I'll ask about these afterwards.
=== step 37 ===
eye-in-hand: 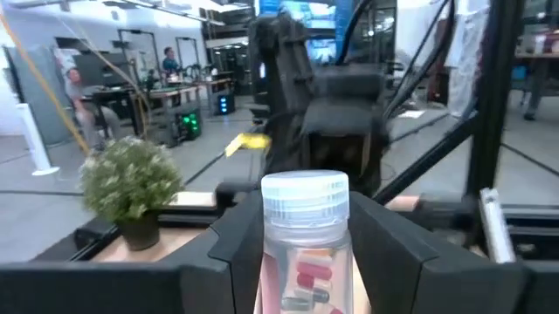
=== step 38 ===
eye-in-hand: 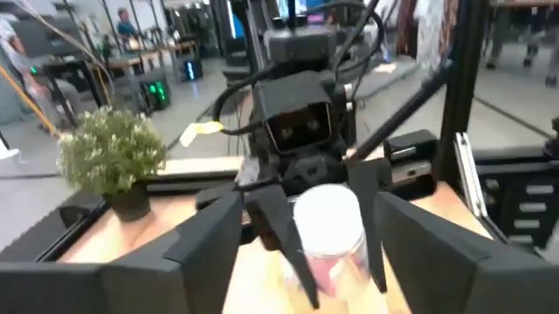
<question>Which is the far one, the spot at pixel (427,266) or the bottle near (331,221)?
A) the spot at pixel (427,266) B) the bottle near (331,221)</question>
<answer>B)</answer>
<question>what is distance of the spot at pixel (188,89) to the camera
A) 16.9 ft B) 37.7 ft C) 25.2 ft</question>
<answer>A)</answer>
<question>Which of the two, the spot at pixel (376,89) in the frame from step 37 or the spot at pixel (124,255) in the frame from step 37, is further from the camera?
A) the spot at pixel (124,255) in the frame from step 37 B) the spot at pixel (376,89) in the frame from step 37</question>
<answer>A)</answer>
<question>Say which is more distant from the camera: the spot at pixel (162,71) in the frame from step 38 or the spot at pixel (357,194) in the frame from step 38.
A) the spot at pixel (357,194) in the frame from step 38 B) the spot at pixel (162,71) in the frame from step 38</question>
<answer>B)</answer>
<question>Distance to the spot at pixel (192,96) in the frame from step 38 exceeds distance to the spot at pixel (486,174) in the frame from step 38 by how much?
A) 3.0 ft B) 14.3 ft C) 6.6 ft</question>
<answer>B)</answer>
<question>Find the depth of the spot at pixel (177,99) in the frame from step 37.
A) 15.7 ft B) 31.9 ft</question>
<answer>A)</answer>
